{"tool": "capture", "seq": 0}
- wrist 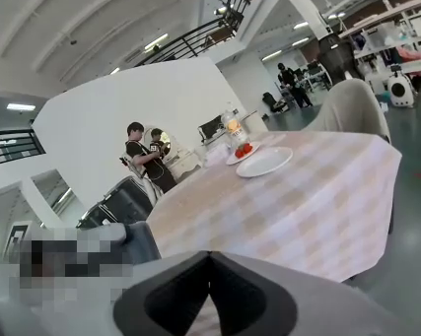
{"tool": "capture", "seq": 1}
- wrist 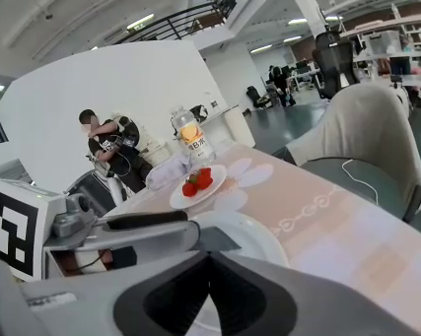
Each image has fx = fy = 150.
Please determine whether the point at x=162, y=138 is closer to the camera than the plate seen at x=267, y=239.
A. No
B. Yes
A
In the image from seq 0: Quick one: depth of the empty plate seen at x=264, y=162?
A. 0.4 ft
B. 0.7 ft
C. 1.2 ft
C
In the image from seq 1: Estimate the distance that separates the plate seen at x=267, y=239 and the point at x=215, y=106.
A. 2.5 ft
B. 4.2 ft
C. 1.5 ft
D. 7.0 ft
D
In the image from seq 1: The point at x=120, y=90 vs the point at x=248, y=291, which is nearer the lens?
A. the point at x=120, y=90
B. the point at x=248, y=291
B
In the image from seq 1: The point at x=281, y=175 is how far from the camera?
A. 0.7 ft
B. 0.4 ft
A
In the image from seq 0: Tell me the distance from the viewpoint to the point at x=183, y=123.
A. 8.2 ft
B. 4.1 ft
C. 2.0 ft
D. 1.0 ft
A
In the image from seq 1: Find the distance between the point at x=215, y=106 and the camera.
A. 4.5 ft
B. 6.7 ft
B
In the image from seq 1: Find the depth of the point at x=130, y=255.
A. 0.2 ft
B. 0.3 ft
B
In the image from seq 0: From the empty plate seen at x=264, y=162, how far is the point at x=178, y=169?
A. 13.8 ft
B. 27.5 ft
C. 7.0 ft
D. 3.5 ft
C
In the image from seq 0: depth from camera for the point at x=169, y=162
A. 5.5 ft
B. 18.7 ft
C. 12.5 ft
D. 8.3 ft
D
